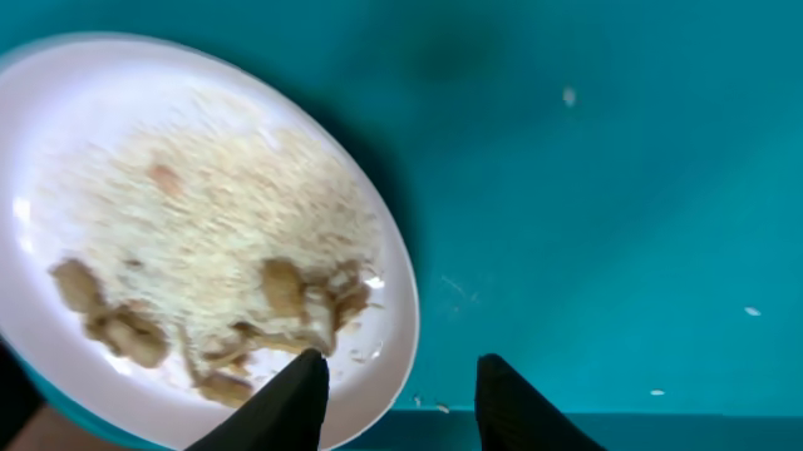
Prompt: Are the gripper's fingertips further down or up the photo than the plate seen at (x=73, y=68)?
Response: down

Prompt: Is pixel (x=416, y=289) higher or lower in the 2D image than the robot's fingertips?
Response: higher

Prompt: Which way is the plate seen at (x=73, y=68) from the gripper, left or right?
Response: left

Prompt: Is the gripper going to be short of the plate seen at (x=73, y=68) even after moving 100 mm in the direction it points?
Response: no

